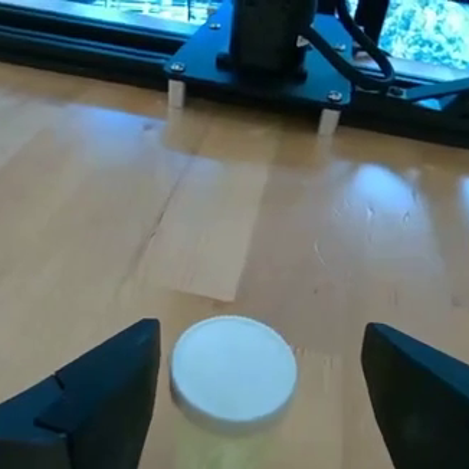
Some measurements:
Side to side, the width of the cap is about 2.6 centimetres.
